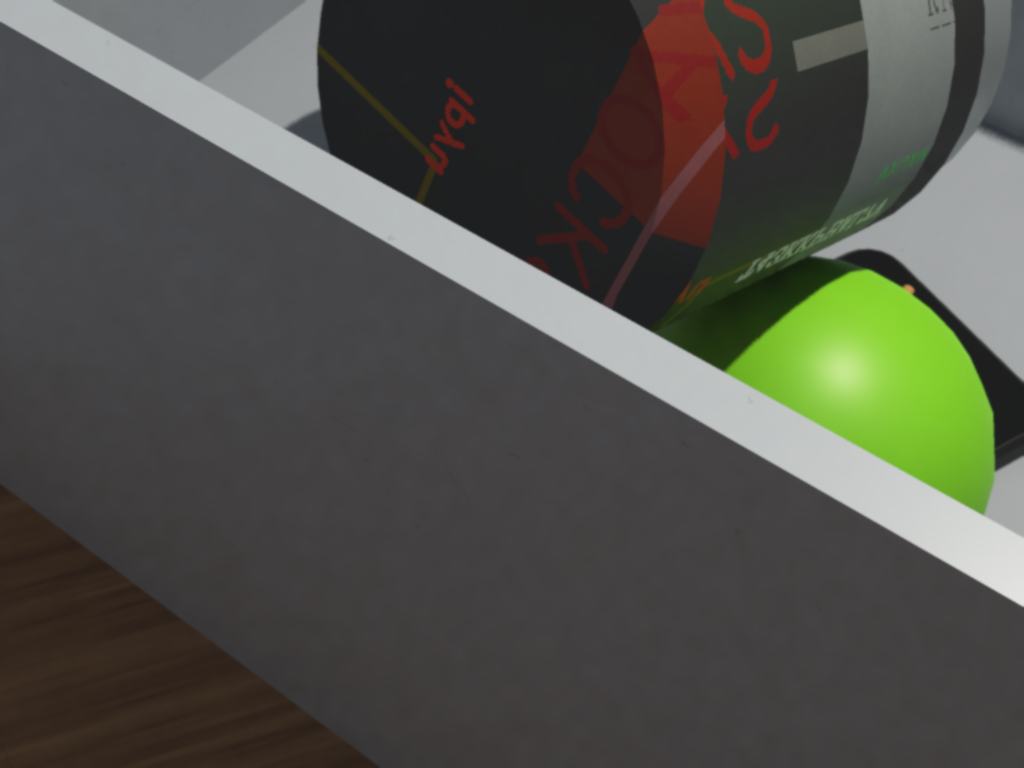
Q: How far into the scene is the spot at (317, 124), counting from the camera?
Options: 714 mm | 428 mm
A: 428 mm
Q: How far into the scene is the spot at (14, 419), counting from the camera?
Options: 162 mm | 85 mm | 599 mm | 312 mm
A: 312 mm
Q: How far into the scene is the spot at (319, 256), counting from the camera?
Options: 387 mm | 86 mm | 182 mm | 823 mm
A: 182 mm
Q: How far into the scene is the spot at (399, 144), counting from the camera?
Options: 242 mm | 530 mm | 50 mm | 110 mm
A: 242 mm
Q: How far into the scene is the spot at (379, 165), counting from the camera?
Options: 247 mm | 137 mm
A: 247 mm
